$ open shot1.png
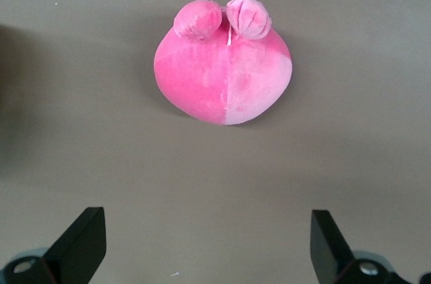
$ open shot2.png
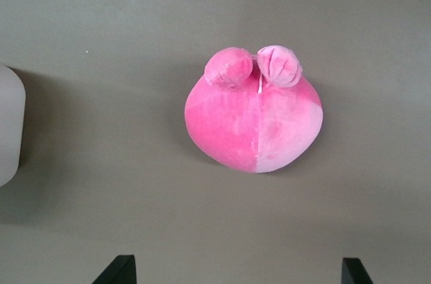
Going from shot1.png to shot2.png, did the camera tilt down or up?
up

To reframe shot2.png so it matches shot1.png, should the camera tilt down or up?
down

